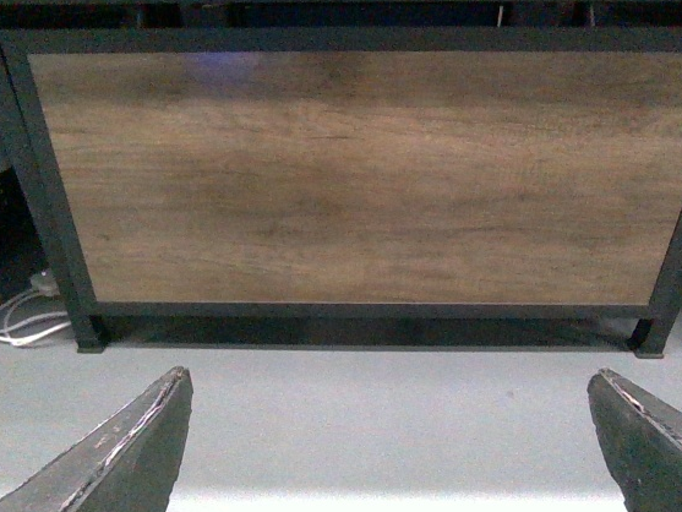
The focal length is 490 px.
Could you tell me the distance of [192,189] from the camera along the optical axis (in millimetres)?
725

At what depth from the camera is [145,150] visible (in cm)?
69.8

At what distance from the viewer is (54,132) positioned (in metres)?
0.69

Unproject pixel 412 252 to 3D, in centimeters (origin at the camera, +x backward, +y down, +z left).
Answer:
(-76.7, -0.4, -11.2)

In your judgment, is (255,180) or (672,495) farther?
(255,180)

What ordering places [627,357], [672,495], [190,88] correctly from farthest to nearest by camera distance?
[627,357]
[190,88]
[672,495]

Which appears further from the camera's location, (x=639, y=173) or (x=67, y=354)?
(x=67, y=354)

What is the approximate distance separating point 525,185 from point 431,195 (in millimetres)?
136

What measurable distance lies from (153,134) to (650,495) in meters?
0.71

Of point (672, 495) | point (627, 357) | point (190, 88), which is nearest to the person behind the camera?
point (672, 495)

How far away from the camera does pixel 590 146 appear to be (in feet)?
2.23

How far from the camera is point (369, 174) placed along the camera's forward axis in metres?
0.70

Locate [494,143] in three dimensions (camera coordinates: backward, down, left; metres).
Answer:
(-0.679, -0.155, -0.212)

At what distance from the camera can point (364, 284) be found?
2.622 feet

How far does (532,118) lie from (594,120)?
0.09m

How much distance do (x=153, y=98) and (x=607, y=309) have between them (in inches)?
30.63

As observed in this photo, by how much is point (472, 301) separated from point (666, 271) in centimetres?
31.2

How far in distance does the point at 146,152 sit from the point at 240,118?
0.487 ft

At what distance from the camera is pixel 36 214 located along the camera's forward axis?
75.9 centimetres

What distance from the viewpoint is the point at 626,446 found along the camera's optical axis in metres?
0.09

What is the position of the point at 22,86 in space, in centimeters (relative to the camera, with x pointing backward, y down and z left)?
(-66.5, -22.8, 42.8)

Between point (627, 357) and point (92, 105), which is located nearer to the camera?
point (92, 105)

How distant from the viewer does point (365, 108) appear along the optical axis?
0.66 meters
